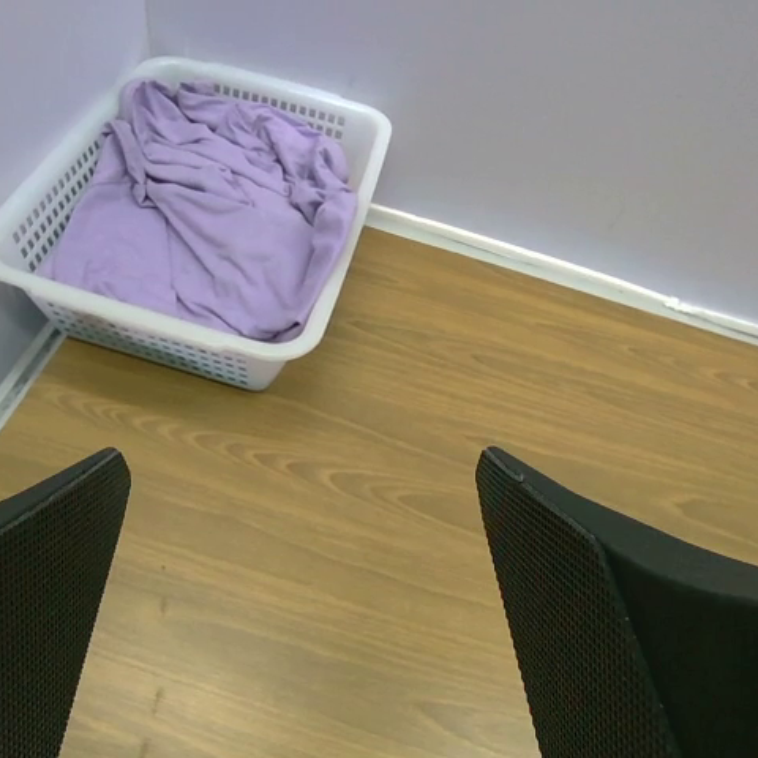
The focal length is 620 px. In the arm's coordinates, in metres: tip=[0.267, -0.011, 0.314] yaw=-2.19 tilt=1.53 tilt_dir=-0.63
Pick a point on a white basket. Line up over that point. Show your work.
White basket: at (24, 229)
Spot straight below the gripper: (243, 697)
Offset right in the image ≈ -0.197 m
Offset up in the image ≈ 0.310 m
Image right, in the arm's axes = (cos(yaw), sin(yaw)) = (cos(-2.19), sin(-2.19)) = (-0.580, -0.814)
Image up, in the arm's axes = (-sin(yaw), cos(yaw)) = (0.814, -0.580)
Move = offset right · image right + offset up · image up = -0.197 · (-0.580, -0.814) + 0.310 · (0.814, -0.580) = (0.367, -0.019) m
Target = tip + move = (0.267, -0.011) + (0.367, -0.019) = (0.634, -0.030) m
Distance to move = √(0.367² + (-0.019)²) = 0.367 m
Lined up before the move (within 0.02 m)? 0.367 ≥ 0.02, so no
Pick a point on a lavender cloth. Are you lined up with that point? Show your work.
Lavender cloth: at (213, 217)
Spot straight below the gripper: (243, 697)
Offset right in the image ≈ -0.055 m
Offset up in the image ≈ 0.361 m
Image right, in the arm's axes = (cos(yaw), sin(yaw)) = (cos(-2.19), sin(-2.19)) = (-0.580, -0.814)
Image up, in the arm's axes = (-sin(yaw), cos(yaw)) = (0.814, -0.580)
Move = offset right · image right + offset up · image up = -0.055 · (-0.580, -0.814) + 0.361 · (0.814, -0.580) = (0.326, -0.165) m
Target = tip + move = (0.267, -0.011) + (0.326, -0.165) = (0.593, -0.176) m
Distance to move = √(0.326² + (-0.165)²) = 0.365 m
Lined up (within 0.02 m)? 0.365 ≥ 0.02, so no
